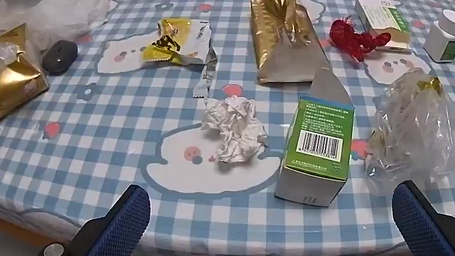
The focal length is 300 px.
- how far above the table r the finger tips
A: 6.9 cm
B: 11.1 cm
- B
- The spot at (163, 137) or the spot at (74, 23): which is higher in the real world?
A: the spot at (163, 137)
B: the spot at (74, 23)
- B
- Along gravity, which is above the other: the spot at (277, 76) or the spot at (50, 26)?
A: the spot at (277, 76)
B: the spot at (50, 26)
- B
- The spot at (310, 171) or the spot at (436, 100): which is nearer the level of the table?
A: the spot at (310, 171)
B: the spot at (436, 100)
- A
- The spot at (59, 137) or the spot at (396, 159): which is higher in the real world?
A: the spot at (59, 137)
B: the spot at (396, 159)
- B
